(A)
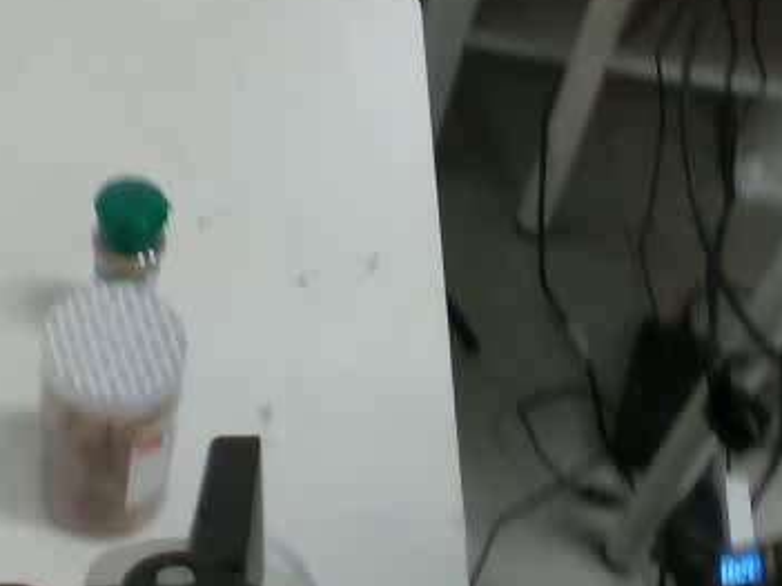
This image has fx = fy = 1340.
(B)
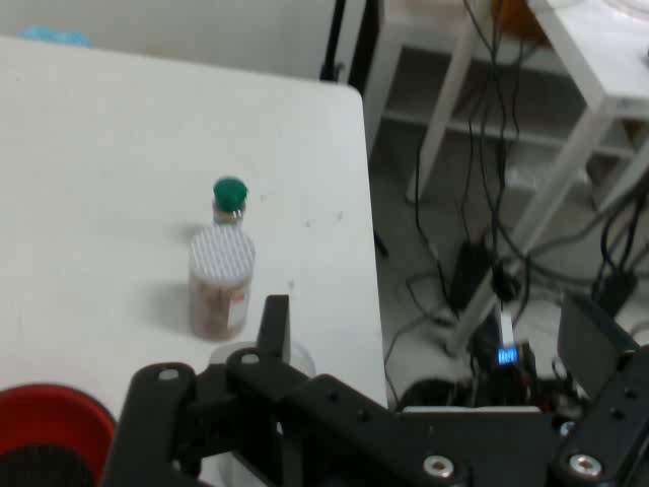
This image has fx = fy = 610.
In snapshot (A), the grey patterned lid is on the left.
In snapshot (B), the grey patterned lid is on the left.
